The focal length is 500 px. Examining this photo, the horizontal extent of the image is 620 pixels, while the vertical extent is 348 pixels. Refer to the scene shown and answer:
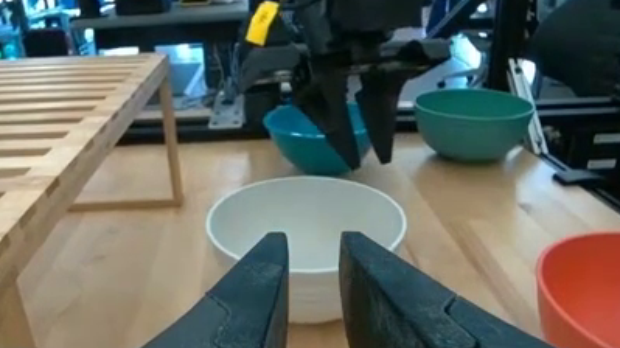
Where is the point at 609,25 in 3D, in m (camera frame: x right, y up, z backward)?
(0.727, 0.362, -1.276)

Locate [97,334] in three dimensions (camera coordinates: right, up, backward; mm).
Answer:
(-158, -119, -360)

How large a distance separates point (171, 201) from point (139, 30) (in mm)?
610

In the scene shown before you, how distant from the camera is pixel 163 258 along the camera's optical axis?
17.91 inches

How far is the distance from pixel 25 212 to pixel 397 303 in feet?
0.530

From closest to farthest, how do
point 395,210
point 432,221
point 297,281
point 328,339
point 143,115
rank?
point 297,281 → point 328,339 → point 395,210 → point 432,221 → point 143,115

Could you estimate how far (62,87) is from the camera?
0.366m

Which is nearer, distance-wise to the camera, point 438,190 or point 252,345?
point 252,345

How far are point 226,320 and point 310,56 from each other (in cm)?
35.1

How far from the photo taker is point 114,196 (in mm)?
570

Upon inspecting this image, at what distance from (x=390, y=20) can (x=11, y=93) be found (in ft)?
0.927

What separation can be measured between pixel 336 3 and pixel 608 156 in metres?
0.627

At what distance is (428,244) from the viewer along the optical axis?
478 millimetres

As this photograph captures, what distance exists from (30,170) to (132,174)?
41.8 cm

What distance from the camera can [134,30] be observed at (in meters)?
1.021

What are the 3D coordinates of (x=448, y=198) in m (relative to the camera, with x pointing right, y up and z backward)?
(0.150, -0.026, -0.563)

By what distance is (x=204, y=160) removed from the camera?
0.674m

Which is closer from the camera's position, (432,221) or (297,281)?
(297,281)

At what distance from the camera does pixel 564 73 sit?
132.8 cm

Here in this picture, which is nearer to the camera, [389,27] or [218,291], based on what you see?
[218,291]

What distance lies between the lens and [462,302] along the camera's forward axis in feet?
0.243

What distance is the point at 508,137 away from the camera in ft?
2.068

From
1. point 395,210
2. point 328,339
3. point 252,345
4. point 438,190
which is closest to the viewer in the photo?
point 252,345
